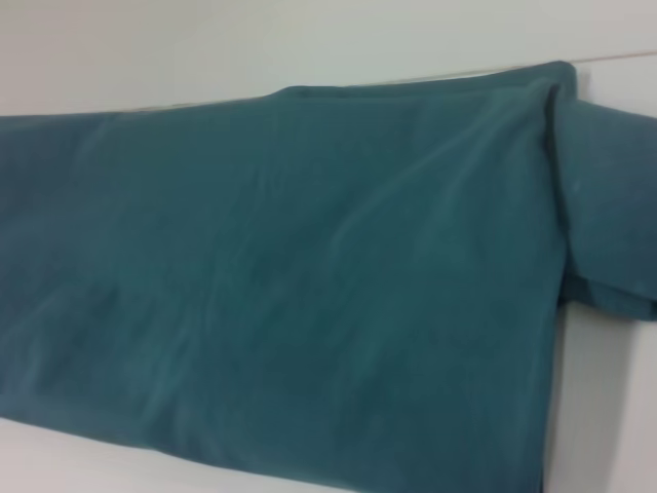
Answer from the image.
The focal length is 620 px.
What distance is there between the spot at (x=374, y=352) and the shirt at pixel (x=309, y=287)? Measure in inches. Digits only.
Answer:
2.2
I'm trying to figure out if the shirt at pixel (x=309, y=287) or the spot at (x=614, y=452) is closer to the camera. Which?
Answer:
spot at (x=614, y=452)
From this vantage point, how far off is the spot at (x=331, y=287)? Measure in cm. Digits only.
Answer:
30.5
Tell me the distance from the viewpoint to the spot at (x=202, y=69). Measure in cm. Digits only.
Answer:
44.7
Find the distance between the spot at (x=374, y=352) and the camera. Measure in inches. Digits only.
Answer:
10.7
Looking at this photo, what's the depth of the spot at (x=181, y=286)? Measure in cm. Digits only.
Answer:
34.3
